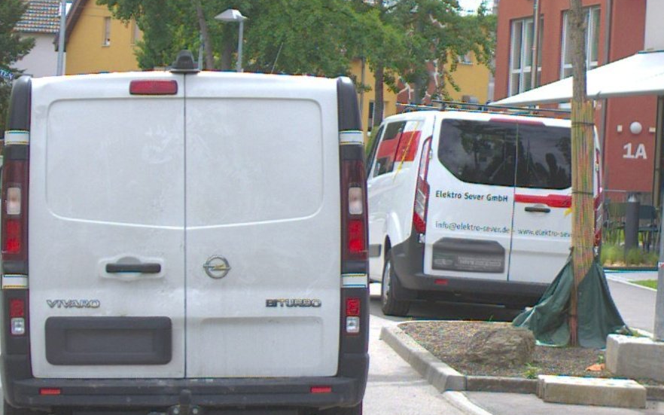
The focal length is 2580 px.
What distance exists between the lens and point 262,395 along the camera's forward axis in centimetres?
1227

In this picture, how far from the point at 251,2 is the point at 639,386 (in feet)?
162

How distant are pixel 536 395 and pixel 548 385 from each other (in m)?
0.10

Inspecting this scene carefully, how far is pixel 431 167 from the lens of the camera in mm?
23605

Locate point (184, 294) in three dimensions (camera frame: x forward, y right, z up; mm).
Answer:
(12282, -701, -409)

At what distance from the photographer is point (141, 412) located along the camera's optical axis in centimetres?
1220

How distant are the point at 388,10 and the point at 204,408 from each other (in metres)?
64.1

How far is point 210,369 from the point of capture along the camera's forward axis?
1227cm

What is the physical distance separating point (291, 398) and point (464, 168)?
11.5 m

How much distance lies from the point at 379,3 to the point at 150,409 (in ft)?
184

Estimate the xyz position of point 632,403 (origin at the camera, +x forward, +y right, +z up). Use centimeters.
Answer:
(1579, 183, -119)

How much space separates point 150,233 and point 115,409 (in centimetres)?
85

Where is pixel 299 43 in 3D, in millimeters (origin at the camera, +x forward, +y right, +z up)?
(63809, -801, 4027)

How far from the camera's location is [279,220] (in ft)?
40.4

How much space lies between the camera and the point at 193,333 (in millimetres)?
12236

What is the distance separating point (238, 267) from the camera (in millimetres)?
12263

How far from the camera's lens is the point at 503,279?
23.5 metres

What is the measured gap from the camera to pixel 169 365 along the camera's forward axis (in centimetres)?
1227
